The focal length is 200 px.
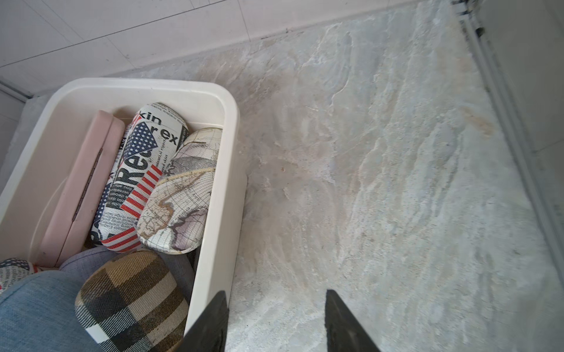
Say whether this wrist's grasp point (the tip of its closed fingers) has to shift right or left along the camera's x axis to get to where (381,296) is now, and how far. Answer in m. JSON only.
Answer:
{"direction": "right", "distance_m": 0.152}

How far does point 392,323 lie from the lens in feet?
0.873

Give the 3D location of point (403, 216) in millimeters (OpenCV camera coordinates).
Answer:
(198, 42, 300)

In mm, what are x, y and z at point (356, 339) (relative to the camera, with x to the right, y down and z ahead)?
(27, 46, 64)

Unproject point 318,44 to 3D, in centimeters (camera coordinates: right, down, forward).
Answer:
(9.9, -29.0, 43.0)

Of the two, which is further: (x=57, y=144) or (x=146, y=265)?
(x=57, y=144)

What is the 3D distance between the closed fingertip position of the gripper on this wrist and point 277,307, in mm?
238

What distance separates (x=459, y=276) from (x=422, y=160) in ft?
0.524

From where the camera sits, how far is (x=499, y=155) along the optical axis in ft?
0.968

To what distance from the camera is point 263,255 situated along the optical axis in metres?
0.326

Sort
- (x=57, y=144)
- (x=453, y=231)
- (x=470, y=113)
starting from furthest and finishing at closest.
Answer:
(x=470, y=113) > (x=453, y=231) > (x=57, y=144)

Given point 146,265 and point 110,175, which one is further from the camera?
point 110,175

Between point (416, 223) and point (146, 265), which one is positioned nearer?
point (146, 265)

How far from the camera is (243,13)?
0.432 metres

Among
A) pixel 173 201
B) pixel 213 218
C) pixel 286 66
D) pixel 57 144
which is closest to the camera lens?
pixel 213 218

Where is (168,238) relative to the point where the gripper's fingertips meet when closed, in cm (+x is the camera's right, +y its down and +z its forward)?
(-11.1, 0.0, 11.3)

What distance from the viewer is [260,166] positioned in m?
0.375

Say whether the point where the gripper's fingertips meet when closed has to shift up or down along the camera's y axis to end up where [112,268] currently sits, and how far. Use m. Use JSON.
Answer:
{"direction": "down", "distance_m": 0.024}

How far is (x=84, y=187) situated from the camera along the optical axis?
0.249 meters

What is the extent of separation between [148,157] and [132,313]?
158 mm

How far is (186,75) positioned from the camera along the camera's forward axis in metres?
0.494

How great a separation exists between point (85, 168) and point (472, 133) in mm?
559

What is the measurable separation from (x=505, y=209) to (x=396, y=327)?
218mm

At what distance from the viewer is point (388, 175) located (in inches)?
12.63

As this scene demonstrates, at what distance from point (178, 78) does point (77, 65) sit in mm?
270

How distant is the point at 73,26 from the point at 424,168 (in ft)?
2.454

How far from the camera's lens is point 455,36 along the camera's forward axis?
366 millimetres
